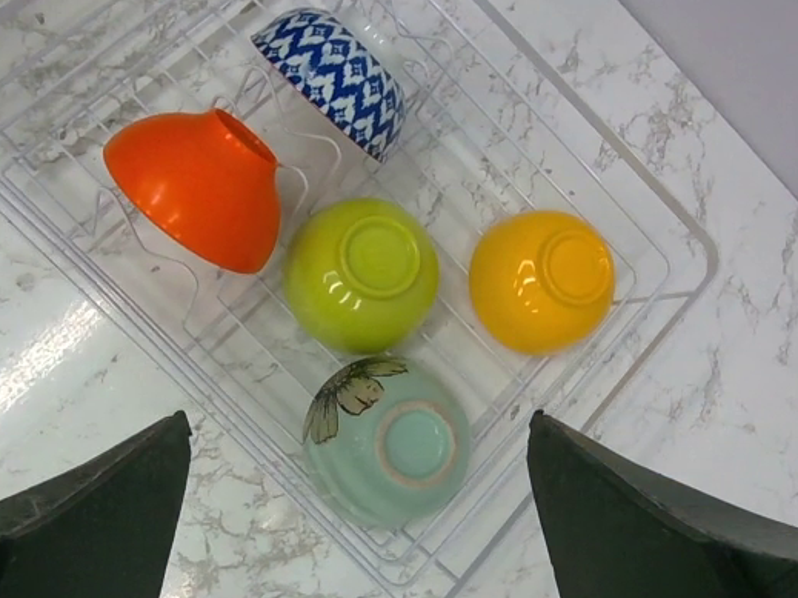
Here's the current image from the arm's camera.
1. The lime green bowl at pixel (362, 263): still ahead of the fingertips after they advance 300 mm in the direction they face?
No.
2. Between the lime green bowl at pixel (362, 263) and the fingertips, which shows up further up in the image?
The lime green bowl at pixel (362, 263).
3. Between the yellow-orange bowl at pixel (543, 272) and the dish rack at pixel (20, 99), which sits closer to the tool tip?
yellow-orange bowl
